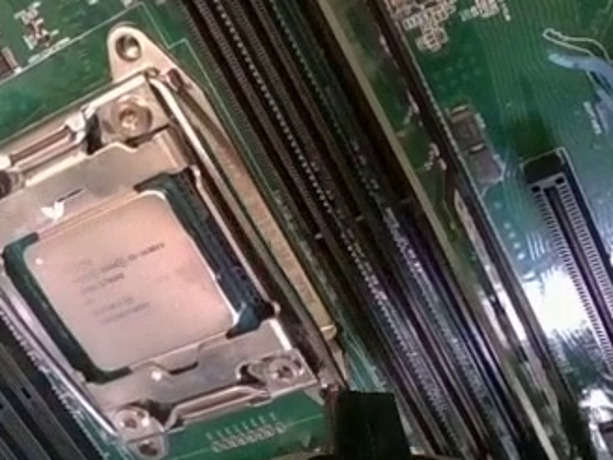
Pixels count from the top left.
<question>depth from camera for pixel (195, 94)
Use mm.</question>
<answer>155</answer>
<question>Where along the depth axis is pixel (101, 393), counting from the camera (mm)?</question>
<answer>190</answer>
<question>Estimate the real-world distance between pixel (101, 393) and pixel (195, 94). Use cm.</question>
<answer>8.4</answer>
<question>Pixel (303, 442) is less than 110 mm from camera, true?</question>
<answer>no</answer>
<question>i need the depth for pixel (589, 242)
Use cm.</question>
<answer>14.6</answer>
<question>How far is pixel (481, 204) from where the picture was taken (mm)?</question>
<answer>156</answer>
